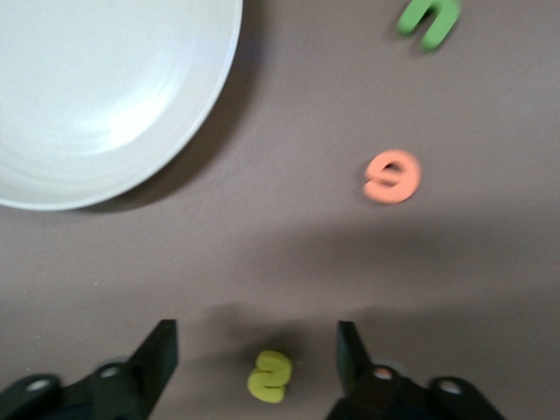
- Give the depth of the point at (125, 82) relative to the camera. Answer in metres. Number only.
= 0.190
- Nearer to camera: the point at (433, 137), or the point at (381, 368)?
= point at (381, 368)
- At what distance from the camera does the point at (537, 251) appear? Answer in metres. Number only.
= 0.174
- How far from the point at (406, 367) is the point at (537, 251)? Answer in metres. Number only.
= 0.091
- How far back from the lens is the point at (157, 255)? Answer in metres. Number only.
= 0.194
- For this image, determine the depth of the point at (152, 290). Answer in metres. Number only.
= 0.195
